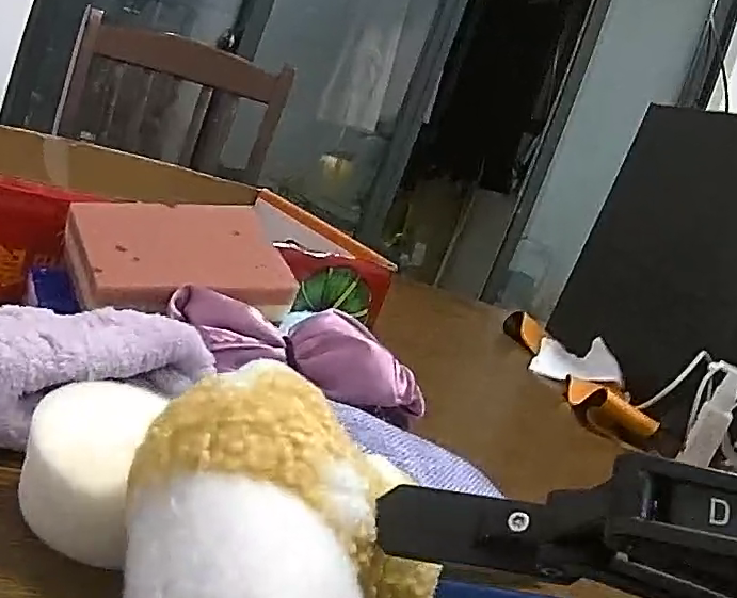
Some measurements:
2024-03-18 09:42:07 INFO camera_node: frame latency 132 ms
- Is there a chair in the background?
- Yes, there is a brown chair behind the table.
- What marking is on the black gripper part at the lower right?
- A white letter D
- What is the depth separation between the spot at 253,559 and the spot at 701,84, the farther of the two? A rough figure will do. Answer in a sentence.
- The offset in depth of the spot at 701,84 relative to the spot at 253,559 is 276 cm.
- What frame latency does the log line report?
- 132 ms
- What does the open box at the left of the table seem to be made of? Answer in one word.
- Cardboard
